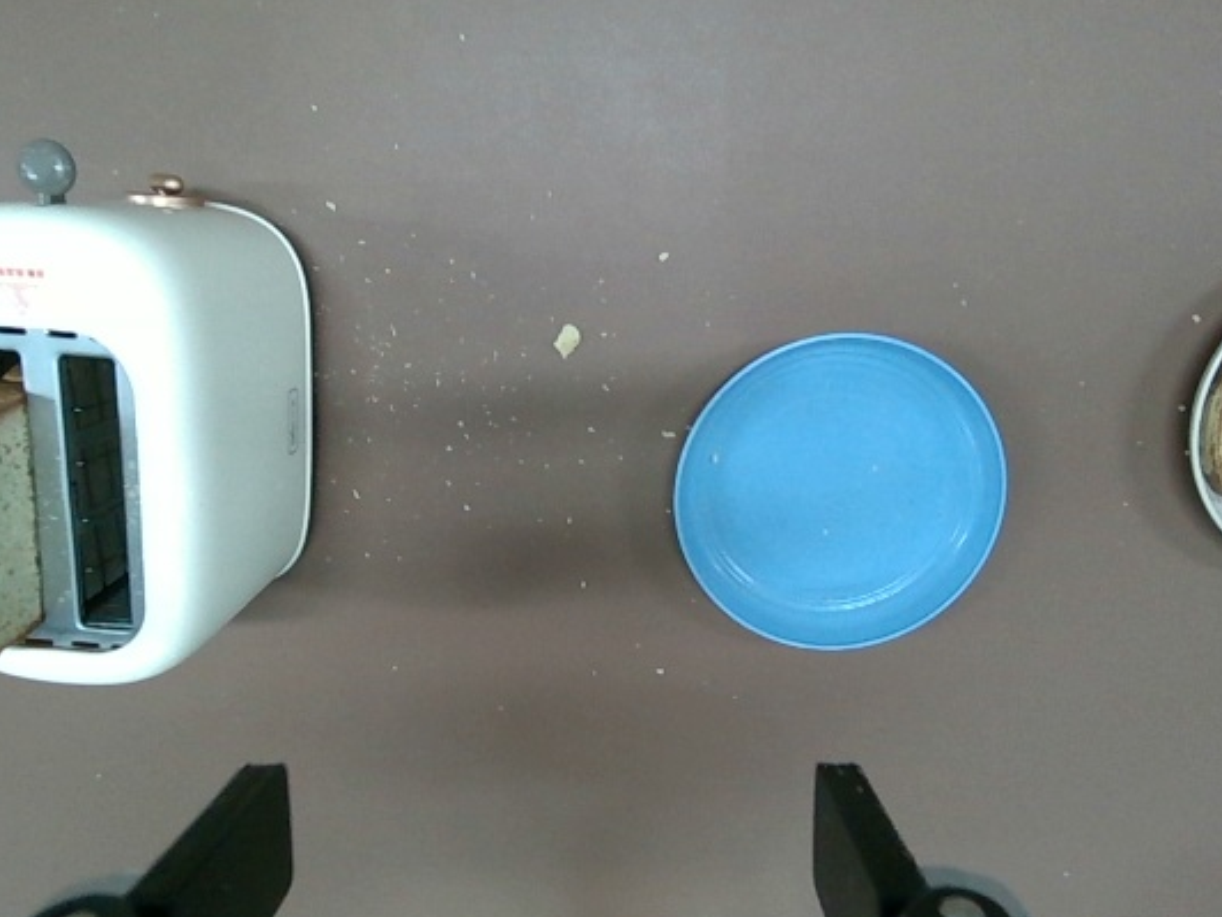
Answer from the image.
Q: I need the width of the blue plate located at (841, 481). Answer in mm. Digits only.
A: 198
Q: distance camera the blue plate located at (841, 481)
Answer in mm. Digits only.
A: 547
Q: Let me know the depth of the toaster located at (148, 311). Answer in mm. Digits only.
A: 377
